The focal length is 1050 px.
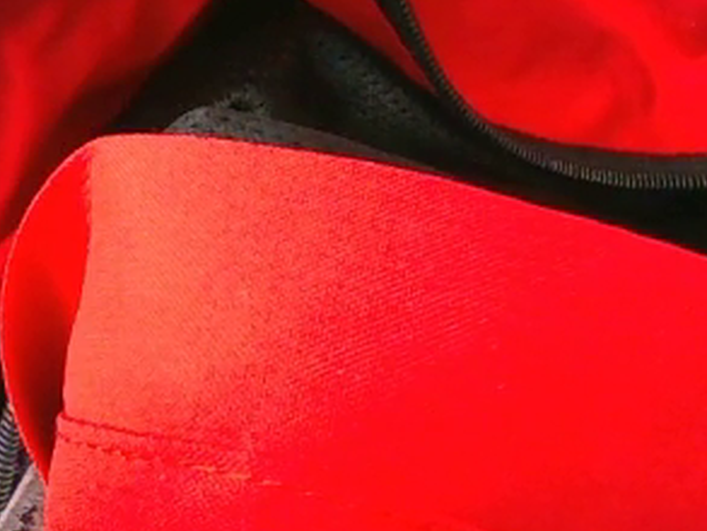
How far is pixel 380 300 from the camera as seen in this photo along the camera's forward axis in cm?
9.6

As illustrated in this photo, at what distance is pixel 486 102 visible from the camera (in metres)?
0.208

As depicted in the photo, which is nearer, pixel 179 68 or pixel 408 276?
pixel 408 276

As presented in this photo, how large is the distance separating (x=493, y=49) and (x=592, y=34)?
21mm

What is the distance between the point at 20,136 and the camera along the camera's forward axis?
0.478 ft

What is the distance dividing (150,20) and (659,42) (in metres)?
0.109

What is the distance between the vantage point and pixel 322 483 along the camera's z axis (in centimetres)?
8.9

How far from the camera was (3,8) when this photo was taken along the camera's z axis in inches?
5.42

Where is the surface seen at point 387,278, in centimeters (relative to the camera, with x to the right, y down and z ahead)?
(0.3, 0.1, 9.7)

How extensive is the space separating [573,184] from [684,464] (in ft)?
0.388

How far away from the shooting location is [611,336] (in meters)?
0.101

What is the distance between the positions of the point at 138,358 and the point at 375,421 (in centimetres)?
2.1

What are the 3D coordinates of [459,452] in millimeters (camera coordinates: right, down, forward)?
(9, 16, 94)

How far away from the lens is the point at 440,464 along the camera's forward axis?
0.306 ft

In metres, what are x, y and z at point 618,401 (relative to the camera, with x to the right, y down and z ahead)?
(0.023, 0.012, 0.101)

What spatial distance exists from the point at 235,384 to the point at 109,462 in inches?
0.50

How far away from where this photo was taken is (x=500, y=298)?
0.099 m

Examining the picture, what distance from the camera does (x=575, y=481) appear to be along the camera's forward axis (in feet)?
0.323
